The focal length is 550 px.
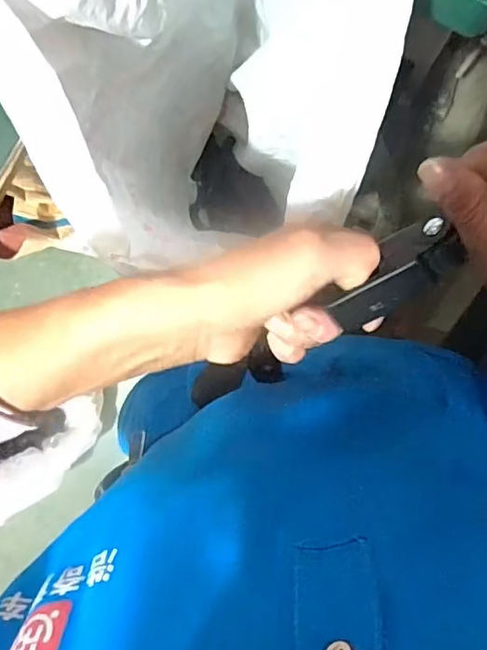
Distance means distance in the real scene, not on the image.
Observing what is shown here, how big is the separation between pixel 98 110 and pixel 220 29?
273 millimetres

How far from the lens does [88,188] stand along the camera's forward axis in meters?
0.43

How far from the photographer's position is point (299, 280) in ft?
0.83

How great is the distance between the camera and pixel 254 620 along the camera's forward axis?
0.17 m

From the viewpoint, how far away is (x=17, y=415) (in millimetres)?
274

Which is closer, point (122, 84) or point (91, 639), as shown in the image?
point (91, 639)

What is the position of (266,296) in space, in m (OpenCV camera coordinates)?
(0.012, -0.013, 0.257)

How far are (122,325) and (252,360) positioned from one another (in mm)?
109

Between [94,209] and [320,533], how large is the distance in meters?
0.32

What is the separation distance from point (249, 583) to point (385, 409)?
0.599ft

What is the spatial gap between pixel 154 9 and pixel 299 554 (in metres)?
0.52

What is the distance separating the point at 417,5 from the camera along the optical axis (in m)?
0.42

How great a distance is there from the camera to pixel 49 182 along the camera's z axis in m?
0.42

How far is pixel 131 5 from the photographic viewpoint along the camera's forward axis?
50.4 cm

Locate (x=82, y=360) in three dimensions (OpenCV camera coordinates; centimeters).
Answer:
(-7.8, 1.8, 27.3)

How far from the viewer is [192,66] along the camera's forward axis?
81.2 cm

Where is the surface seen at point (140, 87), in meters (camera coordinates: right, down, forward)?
(-0.128, -0.299, 0.726)

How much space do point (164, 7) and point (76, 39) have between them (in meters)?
0.10

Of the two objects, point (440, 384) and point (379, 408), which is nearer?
point (379, 408)

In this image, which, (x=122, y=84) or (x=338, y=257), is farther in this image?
(x=122, y=84)

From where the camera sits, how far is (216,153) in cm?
114.5

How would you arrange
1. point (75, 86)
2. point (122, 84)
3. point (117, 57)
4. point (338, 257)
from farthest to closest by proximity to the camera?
point (122, 84) → point (117, 57) → point (75, 86) → point (338, 257)

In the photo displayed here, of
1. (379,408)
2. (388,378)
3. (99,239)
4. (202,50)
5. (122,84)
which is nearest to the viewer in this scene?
(379,408)
